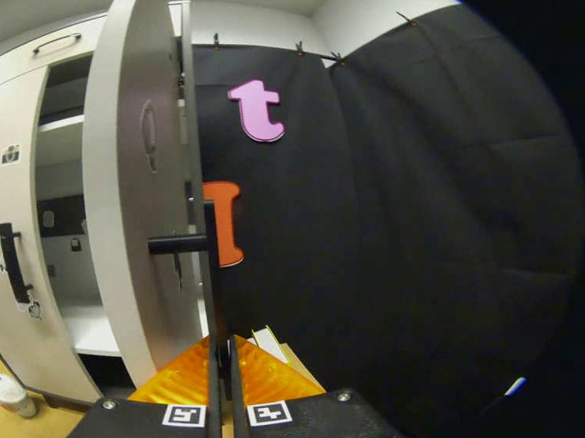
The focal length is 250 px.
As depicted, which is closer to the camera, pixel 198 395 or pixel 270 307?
pixel 198 395

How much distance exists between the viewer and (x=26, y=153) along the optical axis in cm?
15.6

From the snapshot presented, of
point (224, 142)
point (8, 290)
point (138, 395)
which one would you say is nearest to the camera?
point (138, 395)

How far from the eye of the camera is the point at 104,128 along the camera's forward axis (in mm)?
73

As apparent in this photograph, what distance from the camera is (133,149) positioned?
9.5cm

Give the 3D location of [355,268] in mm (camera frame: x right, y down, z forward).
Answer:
(247, 204, 910)

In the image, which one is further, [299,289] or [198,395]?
[299,289]

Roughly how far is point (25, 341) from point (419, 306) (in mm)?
1022

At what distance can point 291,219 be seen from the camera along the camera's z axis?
0.786 metres

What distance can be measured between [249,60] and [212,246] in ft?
3.087

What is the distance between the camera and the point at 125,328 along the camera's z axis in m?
0.079

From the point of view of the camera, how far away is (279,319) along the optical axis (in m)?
0.789

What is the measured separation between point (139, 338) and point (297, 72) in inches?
40.57

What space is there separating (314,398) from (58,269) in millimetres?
705

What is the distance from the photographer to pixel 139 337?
0.082 metres

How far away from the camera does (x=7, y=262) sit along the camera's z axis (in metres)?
0.133

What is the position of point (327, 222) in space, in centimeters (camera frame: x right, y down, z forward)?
(12.1, 1.3, 84.2)

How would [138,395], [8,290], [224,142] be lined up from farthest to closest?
[224,142]
[8,290]
[138,395]

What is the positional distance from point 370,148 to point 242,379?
3.040ft

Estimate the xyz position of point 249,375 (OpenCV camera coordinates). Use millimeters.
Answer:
(-13, 77, 87)

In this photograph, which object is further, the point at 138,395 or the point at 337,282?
the point at 337,282

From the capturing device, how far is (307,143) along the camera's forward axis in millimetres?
816

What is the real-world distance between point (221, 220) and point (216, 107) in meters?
0.408
